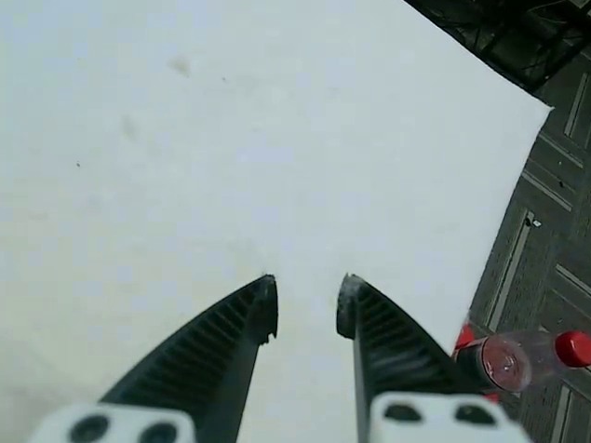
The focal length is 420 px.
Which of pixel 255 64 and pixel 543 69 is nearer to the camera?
pixel 255 64

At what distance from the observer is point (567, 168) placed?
1575 millimetres

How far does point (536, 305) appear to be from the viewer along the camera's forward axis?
1.268 m

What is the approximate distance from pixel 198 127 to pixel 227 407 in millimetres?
213

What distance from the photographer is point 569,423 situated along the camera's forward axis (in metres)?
1.185

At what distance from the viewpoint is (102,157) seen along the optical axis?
246 mm

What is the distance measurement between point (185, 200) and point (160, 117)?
2.37 inches

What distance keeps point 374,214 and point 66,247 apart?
0.605 ft

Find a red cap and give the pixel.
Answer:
(576,349)

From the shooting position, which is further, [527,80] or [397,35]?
[527,80]

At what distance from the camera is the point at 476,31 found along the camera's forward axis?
184.6 centimetres

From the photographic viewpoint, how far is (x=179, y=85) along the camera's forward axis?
11.20 inches

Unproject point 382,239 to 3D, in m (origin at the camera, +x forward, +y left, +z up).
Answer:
(0.280, -0.059, -0.012)

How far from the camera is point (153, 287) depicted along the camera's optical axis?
0.223 m

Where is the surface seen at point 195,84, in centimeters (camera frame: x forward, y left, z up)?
(28.9, 6.8, 9.3)

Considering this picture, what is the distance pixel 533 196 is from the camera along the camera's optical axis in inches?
57.61

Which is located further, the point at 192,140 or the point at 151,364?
the point at 192,140

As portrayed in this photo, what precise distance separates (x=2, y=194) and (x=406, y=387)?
22.7 centimetres
